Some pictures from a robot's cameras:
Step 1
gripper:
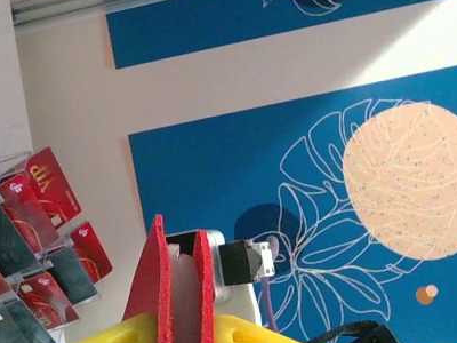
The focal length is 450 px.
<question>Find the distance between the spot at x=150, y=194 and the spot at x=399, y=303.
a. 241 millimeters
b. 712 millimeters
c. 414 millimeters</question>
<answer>c</answer>
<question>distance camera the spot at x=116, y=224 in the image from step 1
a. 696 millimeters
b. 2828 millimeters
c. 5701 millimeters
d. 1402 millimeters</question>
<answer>a</answer>
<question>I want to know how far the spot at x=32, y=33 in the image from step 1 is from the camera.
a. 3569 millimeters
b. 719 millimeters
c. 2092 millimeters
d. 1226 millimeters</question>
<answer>b</answer>
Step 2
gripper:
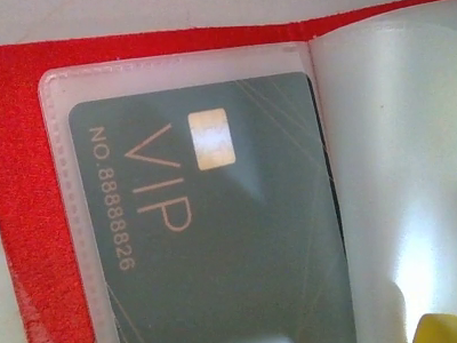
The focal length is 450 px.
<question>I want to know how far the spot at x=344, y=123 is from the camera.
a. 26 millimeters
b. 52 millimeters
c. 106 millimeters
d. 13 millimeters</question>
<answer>c</answer>
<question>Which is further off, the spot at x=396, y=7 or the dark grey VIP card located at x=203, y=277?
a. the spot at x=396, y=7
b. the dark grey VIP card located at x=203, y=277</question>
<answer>a</answer>
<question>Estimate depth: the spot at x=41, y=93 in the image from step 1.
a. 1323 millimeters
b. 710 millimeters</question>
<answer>b</answer>
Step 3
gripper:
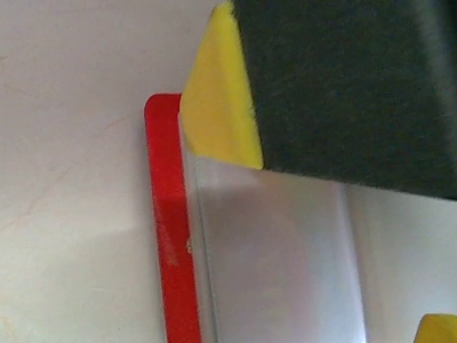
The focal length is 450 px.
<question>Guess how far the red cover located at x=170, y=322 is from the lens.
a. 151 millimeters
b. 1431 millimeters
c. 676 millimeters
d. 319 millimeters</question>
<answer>a</answer>
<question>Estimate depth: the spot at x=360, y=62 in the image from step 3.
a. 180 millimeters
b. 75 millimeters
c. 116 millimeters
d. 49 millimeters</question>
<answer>b</answer>
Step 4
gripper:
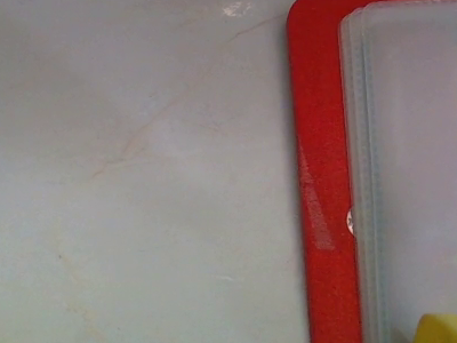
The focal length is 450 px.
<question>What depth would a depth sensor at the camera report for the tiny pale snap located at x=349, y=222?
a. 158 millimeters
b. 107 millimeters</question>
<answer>b</answer>
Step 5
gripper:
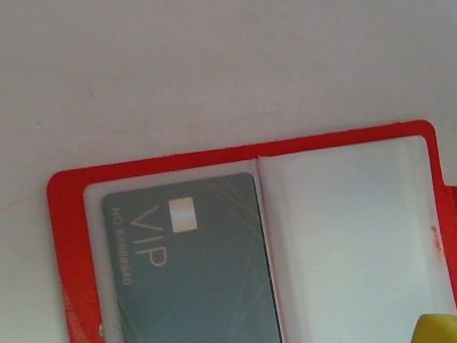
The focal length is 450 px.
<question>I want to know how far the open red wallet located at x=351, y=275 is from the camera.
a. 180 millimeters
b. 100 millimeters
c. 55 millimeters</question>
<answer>a</answer>
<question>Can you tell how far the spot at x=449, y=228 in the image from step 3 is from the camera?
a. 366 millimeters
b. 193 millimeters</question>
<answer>b</answer>
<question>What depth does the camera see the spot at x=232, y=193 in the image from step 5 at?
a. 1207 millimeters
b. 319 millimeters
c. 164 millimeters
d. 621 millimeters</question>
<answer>c</answer>
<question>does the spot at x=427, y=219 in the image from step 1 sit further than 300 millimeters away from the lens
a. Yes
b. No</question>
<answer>a</answer>
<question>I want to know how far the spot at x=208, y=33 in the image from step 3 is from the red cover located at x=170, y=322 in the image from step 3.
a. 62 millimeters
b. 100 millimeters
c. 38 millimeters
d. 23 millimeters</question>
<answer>b</answer>
